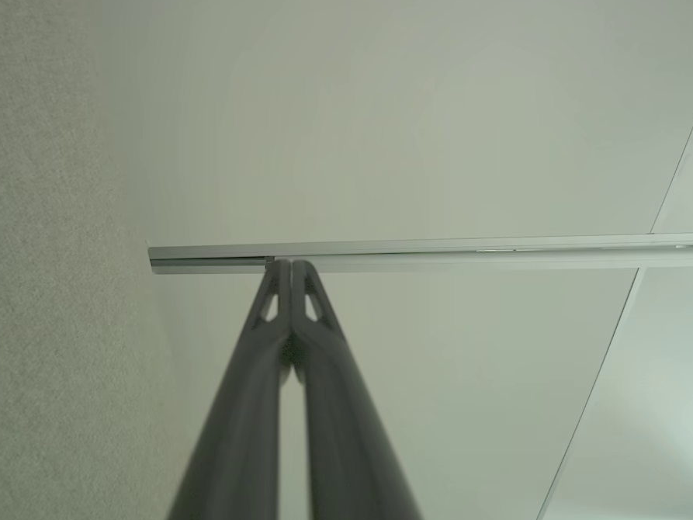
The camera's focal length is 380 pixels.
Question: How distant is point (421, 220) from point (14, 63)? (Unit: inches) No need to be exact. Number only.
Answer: 26

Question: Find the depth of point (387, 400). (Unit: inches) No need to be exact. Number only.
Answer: 37

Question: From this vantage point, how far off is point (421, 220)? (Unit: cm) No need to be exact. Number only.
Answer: 75

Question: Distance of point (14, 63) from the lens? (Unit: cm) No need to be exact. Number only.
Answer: 19

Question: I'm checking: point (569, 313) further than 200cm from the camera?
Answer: nope

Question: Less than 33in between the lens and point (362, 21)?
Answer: yep

